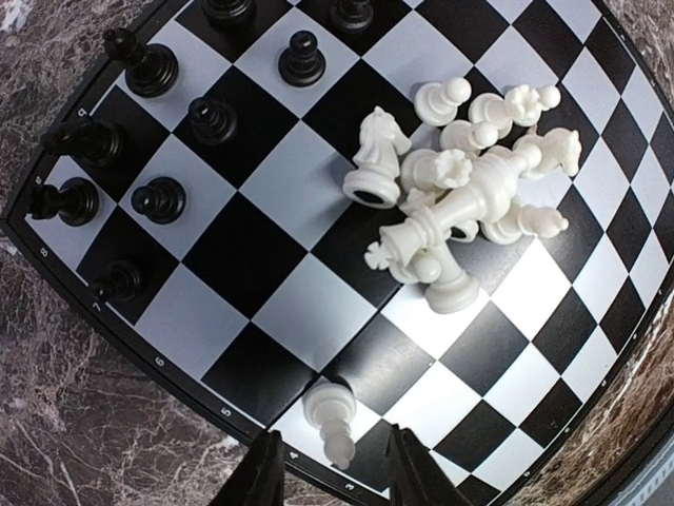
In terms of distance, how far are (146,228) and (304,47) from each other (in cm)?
7.8

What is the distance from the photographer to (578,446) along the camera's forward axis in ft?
0.563

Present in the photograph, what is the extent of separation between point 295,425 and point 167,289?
0.231ft

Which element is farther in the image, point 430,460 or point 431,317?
point 431,317

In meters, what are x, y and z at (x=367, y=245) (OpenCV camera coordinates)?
(0.013, -0.003, 0.123)

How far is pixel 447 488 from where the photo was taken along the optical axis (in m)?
0.062

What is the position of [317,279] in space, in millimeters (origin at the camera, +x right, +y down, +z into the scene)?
(-3, 9, 123)

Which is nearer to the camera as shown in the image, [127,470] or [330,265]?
[330,265]

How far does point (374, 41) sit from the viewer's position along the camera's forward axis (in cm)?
11.3

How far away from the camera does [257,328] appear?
12.3cm

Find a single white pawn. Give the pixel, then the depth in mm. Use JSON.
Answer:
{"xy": [332, 423], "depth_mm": 106}

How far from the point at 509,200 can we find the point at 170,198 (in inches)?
4.09

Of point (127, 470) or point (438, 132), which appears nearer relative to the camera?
point (438, 132)

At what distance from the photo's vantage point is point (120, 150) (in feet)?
0.355

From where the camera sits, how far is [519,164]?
0.101m

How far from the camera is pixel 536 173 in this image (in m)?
0.118

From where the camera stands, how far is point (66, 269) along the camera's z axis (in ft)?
0.370

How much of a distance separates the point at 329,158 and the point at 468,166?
0.046 metres
